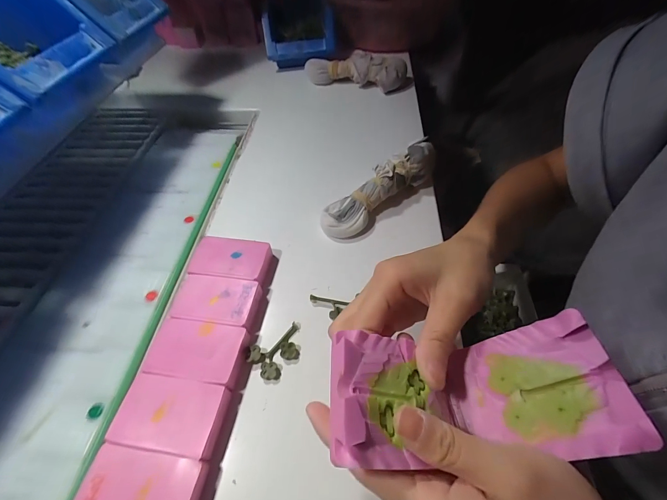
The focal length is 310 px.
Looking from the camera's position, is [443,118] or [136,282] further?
[443,118]

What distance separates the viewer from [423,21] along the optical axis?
58.5 centimetres

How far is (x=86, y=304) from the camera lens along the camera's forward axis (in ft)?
0.914

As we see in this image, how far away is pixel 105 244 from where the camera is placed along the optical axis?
325 mm

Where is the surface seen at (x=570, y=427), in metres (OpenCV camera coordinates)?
(0.106, 0.079, 0.137)

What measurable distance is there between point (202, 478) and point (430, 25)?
2.476 feet

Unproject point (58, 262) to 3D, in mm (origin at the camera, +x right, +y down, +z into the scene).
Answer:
(-285, 13, 319)

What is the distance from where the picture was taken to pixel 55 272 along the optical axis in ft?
1.015

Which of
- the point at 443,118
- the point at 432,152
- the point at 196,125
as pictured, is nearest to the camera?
the point at 432,152

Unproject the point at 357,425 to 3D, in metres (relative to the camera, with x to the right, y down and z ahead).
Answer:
(0.010, 0.074, 0.130)

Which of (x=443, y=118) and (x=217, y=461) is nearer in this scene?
(x=217, y=461)

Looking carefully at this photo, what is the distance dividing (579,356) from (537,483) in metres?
0.060

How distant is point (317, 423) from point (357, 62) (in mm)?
505

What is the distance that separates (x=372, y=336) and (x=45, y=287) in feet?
1.082

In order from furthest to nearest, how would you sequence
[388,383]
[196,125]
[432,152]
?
[196,125] → [432,152] → [388,383]

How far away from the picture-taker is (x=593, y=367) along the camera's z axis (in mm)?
140

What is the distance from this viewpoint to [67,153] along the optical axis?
434 mm

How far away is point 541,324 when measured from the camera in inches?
6.27

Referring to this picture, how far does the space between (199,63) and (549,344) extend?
73.9 cm

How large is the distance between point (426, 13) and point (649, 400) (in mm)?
661

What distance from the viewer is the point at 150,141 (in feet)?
1.437

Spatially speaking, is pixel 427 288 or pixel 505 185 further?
pixel 505 185

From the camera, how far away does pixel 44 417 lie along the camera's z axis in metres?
0.224
